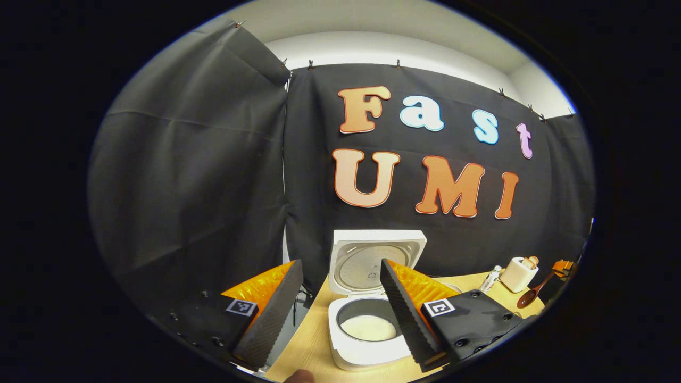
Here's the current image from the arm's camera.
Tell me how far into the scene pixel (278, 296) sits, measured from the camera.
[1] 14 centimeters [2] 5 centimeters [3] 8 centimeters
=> 3
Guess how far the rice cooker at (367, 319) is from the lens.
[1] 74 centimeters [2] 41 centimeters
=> 2
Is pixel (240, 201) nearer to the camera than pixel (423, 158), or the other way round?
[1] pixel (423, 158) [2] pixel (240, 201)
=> 2
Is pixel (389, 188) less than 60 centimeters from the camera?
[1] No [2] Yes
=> 1
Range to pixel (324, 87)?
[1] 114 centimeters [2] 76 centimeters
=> 2
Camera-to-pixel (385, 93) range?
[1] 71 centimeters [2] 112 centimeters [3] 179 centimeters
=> 1
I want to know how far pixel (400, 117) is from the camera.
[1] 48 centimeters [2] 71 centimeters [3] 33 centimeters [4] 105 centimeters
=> 2
